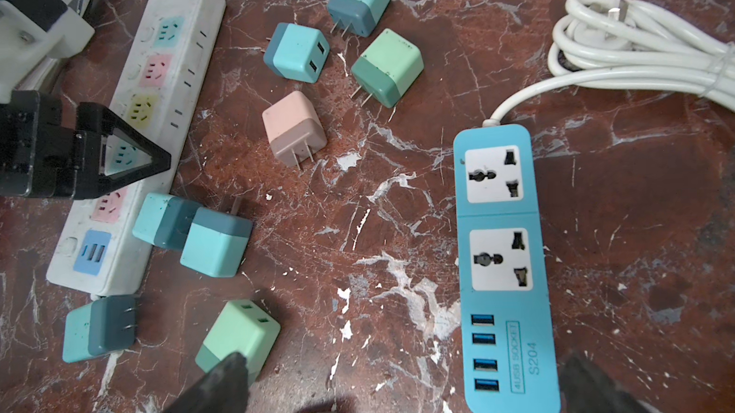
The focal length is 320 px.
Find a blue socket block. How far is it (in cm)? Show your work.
Location: (295, 55)
Endpoints: (270, 42), (324, 62)
Size in the image = √((324 - 270)² + (62 - 42)²) = 58 px
True size ≈ 5.0 cm
Distance from the camera = focal length · true size / size in the image = 320 · 5.0 / 58 = 27.6 cm
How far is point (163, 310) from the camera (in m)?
0.28
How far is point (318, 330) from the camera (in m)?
0.24
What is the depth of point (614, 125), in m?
0.22
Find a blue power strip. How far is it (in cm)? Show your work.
Location: (511, 375)
Endpoints: (460, 281), (545, 272)
Size in the image = √((545 - 460)² + (281 - 272)²) = 85 px
True size ≈ 4.9 cm
Distance from the camera = focal length · true size / size in the image = 320 · 4.9 / 85 = 18.4 cm
